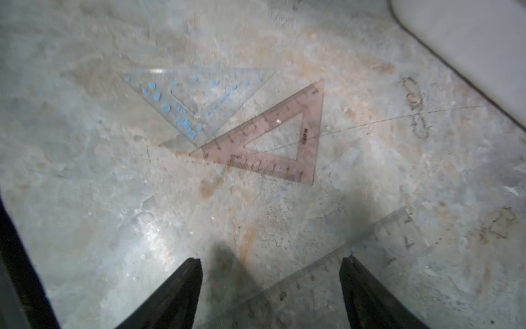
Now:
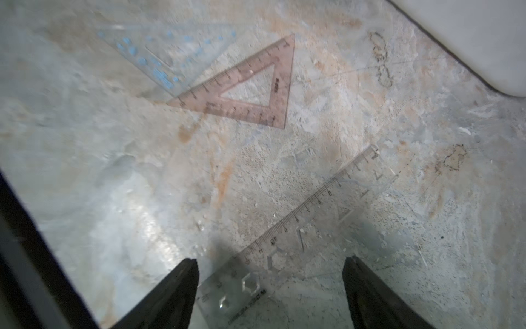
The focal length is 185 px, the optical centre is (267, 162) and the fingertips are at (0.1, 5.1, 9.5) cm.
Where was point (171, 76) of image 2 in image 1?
[195, 124]
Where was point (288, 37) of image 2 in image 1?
[317, 83]
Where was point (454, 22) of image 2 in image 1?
[496, 74]
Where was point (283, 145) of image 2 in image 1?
[310, 204]
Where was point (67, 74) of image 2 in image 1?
[90, 121]
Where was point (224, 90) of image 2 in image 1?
[250, 141]
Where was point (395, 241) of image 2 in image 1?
[437, 325]
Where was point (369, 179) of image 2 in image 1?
[406, 247]
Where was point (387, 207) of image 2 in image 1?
[427, 282]
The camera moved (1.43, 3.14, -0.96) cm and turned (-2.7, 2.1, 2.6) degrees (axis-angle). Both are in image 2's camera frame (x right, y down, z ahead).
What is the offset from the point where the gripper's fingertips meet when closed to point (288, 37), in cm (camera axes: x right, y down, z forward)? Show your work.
Match in image 1: (317, 83)
Lens distortion: small, but non-square pixels can throw off triangulation
Depth by eye ≈ 15.7 cm
Right of the camera ≈ 1.8 cm
Down from the camera ≈ -9.9 cm
Offset = (right, down, depth) − fingertips = (1.8, -9.9, 15.7) − (0.1, 5.1, 9.5) = (1.7, -15.0, 6.2) cm
Would closing now pinch that exact spot? no
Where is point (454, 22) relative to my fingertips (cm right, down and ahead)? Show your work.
Match in image 1: (496, 74)
Lens distortion: small, but non-square pixels can throw off triangulation
Depth by eye ≈ 15.9 cm
Right of the camera ≈ 16.2 cm
Down from the camera ≈ -11.3 cm
Offset = (right, down, depth) − fingertips = (16.2, -11.3, 15.9) − (0.1, 5.1, 9.5) = (16.1, -16.4, 6.4) cm
Would closing now pinch that exact spot? no
